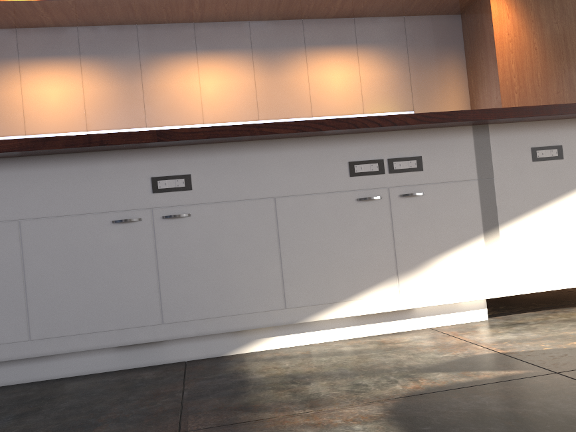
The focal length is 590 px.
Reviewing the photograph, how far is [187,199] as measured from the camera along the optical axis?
2.49 metres

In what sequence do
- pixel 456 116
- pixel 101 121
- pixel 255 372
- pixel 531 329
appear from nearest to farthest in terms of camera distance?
pixel 255 372 → pixel 531 329 → pixel 456 116 → pixel 101 121

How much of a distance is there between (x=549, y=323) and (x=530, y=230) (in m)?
0.46

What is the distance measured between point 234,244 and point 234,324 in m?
0.33

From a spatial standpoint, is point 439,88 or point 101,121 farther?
point 439,88

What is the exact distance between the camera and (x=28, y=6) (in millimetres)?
4584

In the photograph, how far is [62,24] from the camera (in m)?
4.99

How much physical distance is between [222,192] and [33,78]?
3247mm

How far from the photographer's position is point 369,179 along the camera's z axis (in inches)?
103

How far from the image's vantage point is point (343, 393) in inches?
69.0

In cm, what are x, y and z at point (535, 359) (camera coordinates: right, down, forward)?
(82, 47, 190)

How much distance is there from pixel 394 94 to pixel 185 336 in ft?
12.1

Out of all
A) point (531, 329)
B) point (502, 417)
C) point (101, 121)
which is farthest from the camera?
point (101, 121)

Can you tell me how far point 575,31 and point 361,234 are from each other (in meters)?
3.80

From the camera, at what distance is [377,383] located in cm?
181

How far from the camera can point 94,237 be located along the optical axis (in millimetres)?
2429

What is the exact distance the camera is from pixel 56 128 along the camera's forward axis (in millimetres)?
4988

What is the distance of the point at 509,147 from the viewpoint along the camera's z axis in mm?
2730

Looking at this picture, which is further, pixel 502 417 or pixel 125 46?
pixel 125 46

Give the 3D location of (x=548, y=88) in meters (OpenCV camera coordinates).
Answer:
(2.28, -1.11, 5.09)

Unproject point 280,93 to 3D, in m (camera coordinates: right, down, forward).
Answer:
(-0.07, -1.10, 5.29)

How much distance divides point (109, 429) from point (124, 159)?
1.18m
